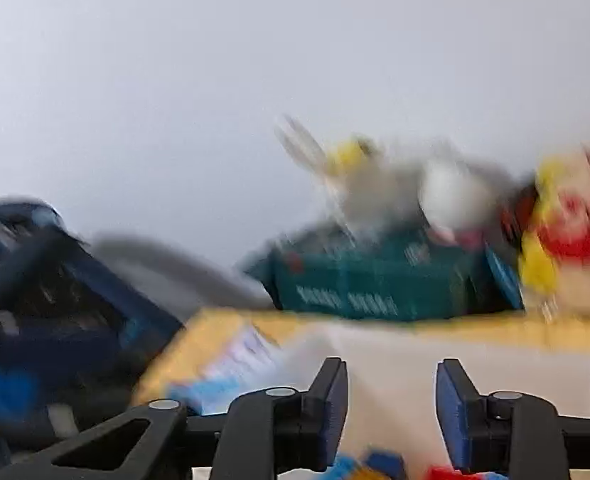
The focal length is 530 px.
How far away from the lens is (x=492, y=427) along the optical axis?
9.4 cm

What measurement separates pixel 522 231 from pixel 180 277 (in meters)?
0.76

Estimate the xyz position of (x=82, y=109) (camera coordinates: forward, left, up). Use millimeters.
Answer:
(1041, 459, 272)

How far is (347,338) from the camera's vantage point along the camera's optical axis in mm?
393

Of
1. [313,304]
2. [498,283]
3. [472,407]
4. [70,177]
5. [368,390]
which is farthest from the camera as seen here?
[70,177]

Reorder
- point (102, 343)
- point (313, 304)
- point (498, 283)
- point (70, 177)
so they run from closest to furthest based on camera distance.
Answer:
1. point (498, 283)
2. point (313, 304)
3. point (102, 343)
4. point (70, 177)

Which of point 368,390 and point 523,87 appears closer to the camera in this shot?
point 368,390

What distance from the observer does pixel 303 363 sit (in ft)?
1.26

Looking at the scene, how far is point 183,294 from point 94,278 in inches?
12.48

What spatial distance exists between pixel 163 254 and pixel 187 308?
13.0 cm

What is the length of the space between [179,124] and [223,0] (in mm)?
242

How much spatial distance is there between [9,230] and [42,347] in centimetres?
41.9

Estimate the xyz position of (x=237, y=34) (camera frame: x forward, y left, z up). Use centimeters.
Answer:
(79.5, 9.9, 32.2)

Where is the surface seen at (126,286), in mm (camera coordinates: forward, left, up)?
(865, 286, -75)

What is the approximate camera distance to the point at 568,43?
0.55m

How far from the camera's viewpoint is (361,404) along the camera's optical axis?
0.40 m

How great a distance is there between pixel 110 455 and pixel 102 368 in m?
0.95

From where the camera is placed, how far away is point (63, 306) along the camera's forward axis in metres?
1.07

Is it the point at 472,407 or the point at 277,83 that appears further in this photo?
the point at 277,83

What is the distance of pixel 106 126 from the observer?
1023mm

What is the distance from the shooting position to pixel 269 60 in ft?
2.58

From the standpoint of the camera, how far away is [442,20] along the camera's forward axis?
628mm

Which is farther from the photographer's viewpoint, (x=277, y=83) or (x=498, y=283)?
(x=277, y=83)
